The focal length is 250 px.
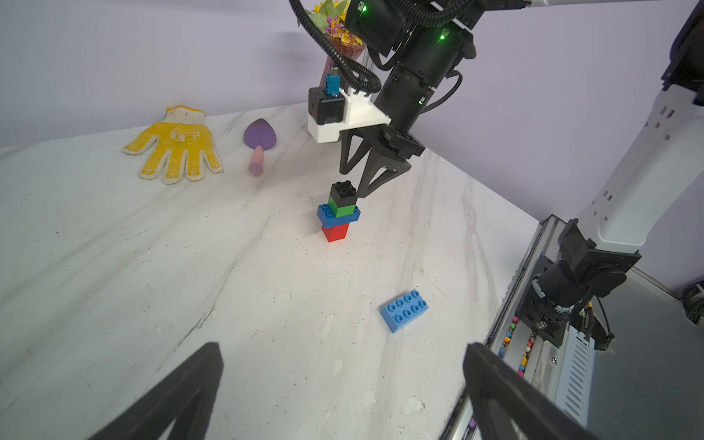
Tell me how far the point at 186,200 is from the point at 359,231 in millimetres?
299

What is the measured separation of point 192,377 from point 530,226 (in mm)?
744

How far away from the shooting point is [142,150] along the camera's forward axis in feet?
1.50

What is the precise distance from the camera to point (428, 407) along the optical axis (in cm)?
29.3

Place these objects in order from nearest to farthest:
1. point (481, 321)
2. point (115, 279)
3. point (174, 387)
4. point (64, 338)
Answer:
1. point (174, 387)
2. point (64, 338)
3. point (115, 279)
4. point (481, 321)

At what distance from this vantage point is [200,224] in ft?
1.27

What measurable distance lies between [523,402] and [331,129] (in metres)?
0.25

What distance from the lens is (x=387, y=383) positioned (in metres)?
0.30

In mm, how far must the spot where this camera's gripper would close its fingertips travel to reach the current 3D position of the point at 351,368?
240

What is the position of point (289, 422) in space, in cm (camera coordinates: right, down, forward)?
(-5.9, 19.8, 25.4)

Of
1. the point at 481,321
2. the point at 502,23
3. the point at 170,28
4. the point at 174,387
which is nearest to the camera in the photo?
the point at 174,387

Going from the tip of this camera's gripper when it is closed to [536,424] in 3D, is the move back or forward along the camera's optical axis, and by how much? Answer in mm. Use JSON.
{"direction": "back", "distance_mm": 31}

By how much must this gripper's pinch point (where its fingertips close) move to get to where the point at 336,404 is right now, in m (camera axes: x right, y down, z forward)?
(-0.012, 0.145, 0.178)

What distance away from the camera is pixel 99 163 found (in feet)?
1.37

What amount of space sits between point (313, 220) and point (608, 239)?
43.2cm

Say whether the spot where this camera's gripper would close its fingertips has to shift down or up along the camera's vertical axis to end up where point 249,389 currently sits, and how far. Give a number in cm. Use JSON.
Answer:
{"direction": "down", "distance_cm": 12.2}

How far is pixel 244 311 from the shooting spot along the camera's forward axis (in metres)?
0.32

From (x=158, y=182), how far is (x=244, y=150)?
6.87 inches

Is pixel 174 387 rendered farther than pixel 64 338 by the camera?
No

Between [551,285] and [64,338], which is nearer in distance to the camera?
[64,338]

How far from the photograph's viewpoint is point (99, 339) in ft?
0.86

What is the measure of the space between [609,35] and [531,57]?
0.13 meters

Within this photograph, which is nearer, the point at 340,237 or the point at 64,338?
the point at 64,338

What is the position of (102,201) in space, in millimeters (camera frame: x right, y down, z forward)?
(-369, -20, 370)

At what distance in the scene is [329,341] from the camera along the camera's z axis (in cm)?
31.7

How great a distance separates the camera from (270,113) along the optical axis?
679 mm

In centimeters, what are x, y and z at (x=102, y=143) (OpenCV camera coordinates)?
(-44.8, -12.5, 45.1)
